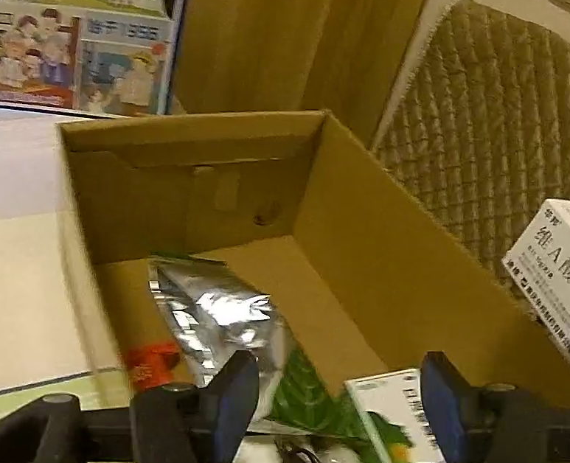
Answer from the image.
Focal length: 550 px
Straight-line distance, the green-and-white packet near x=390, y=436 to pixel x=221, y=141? approx. 0.22 m
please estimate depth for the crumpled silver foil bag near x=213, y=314 approx. 0.34 m
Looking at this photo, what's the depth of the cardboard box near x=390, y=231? approx. 0.36 m
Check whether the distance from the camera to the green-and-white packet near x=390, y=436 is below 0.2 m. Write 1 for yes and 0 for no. 0
